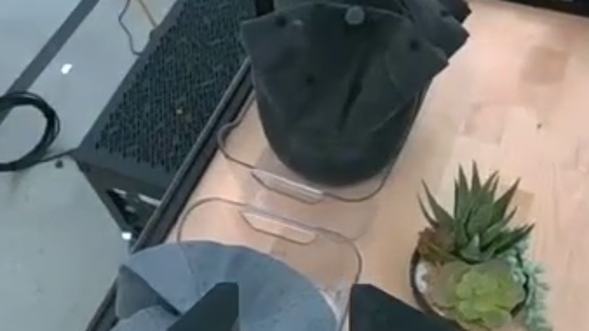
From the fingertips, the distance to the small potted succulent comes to 42.5 centimeters.
